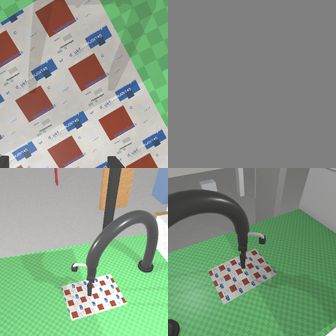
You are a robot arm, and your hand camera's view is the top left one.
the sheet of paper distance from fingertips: 0.083 m
